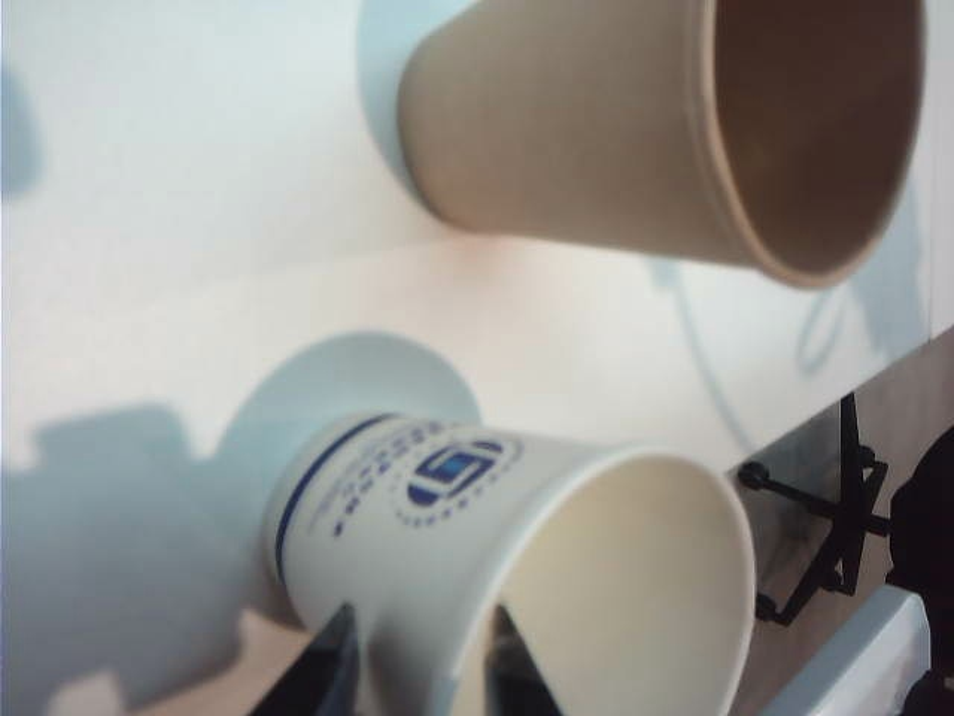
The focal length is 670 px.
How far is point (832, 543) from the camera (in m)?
1.835
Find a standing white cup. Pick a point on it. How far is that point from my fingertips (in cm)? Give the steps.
Where the fingertips would meet: pixel (423, 631), depth ≈ 9.5 cm
Standing white cup: pixel (507, 554), depth ≈ 9.3 cm
Ahead = object depth - fingertip depth = 9.3 - 9.5 = -0.2 cm
Right of the fingertips ≈ 1.2 cm
Down from the fingertips ≈ -1.1 cm
Total distance = √(ahead² + right² + down²) = √((-0.2)² + 1.2² + (-1.1)²) = 1.6 cm
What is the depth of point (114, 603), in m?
0.139
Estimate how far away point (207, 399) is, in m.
0.145
